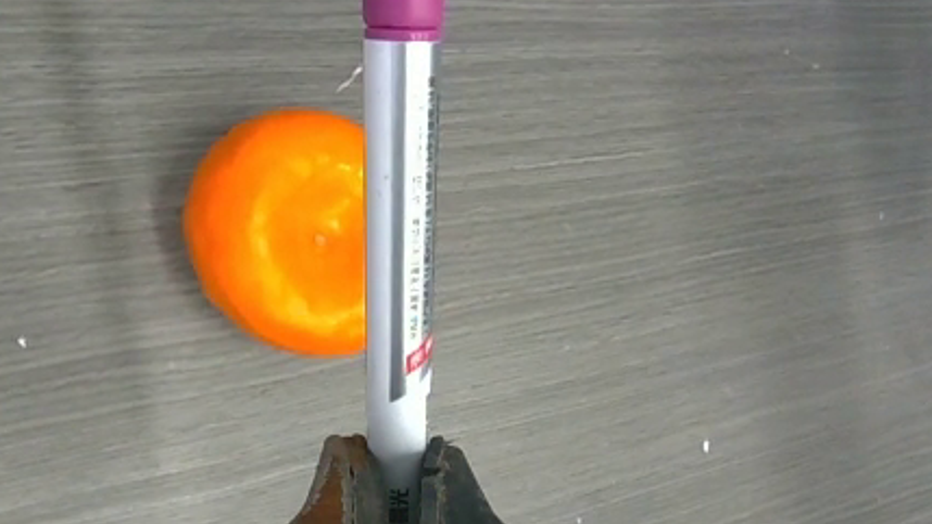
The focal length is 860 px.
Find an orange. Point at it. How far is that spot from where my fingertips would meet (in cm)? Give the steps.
Where the fingertips would meet: pixel (402, 459), depth ≈ 14.9 cm
Orange: pixel (276, 196), depth ≈ 26.0 cm
Ahead = object depth - fingertip depth = 26.0 - 14.9 = 11.1 cm
Right of the fingertips ≈ -4.1 cm
Down from the fingertips ≈ -6.6 cm
Total distance = √(ahead² + right² + down²) = √(11.1² + (-4.1)² + (-6.6)²) = 13.5 cm
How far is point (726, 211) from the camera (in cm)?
41.4
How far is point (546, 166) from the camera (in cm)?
36.9
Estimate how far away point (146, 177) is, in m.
0.299
